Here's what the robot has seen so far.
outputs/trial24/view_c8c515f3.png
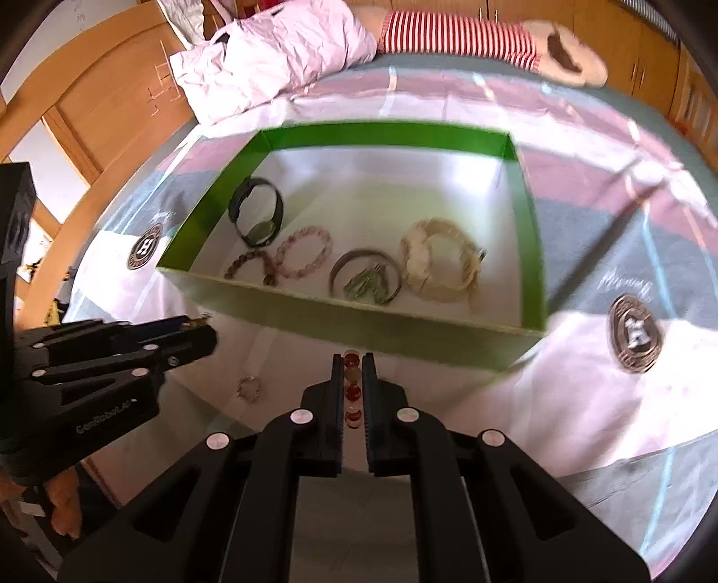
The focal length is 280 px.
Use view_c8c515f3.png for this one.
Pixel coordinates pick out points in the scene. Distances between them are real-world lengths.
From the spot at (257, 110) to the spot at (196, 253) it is 473mm.
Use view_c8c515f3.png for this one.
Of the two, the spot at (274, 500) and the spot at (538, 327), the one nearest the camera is the spot at (274, 500).
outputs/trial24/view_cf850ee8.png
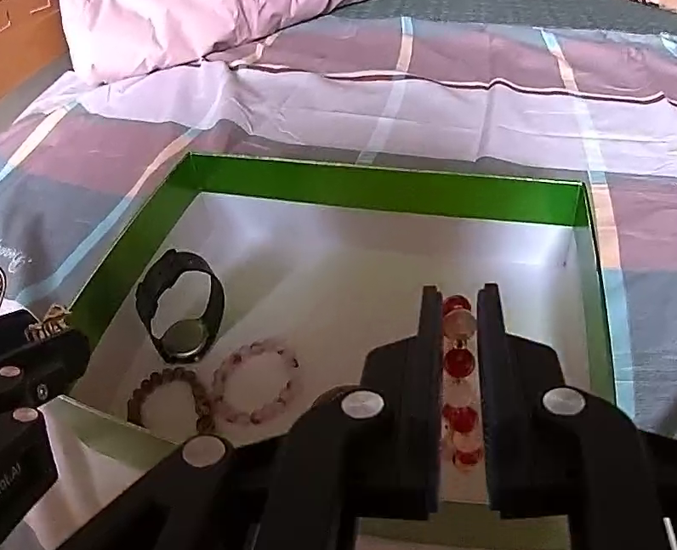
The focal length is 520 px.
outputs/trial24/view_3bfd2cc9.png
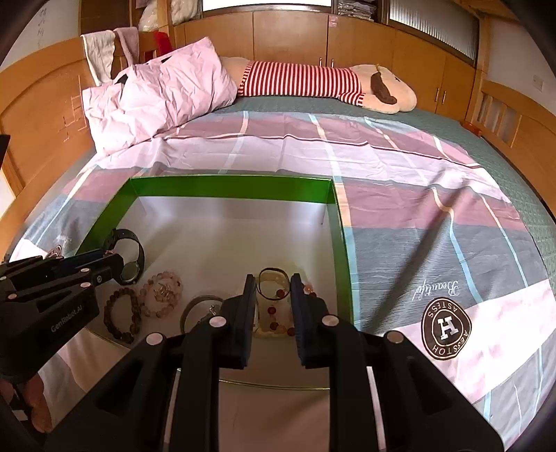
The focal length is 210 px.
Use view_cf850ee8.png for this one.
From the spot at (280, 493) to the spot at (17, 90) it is 792mm.
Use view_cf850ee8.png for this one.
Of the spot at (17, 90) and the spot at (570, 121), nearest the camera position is the spot at (570, 121).
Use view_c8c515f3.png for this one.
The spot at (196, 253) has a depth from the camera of 229mm.
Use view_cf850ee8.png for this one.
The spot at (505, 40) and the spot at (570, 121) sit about 223mm from each other.
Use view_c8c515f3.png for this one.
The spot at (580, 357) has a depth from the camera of 160mm.
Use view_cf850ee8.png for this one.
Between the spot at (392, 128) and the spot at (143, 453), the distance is 378mm.
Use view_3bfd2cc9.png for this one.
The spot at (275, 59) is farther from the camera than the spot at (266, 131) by 365mm.
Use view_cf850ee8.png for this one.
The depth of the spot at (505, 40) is 623mm.
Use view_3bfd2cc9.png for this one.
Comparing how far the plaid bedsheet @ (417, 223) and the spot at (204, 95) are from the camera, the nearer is the plaid bedsheet @ (417, 223).
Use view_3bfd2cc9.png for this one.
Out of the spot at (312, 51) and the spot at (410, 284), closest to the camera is the spot at (410, 284).
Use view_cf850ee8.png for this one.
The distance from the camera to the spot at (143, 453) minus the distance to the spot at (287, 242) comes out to -154mm.
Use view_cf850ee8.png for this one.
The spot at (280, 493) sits 70mm from the camera.
